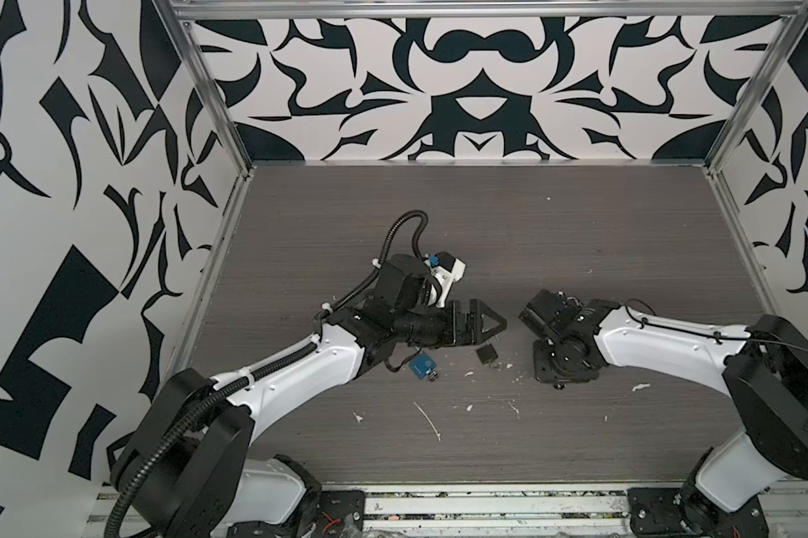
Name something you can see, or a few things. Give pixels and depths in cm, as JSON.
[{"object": "aluminium base rail", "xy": [393, 517], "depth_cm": 76.7}]
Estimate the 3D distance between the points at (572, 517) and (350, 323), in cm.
46.9
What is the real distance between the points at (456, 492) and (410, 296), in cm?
34.9
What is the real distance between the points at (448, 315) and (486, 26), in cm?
60.3
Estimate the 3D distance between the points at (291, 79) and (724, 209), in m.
1.05
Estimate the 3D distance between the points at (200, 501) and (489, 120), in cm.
94.5
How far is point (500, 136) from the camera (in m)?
1.23
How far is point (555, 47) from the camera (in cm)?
105.2
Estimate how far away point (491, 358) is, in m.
0.92
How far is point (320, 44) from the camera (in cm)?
102.8
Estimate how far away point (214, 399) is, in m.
0.46
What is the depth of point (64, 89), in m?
0.72
